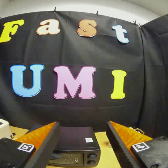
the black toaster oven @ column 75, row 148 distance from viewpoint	304 millimeters.
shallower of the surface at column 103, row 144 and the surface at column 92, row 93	The surface at column 103, row 144.
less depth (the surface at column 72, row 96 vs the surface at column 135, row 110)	The surface at column 72, row 96.
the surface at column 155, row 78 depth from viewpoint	893 millimeters.
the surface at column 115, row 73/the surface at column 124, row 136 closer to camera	The surface at column 124, row 136.
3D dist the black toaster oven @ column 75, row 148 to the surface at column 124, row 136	307 millimeters.
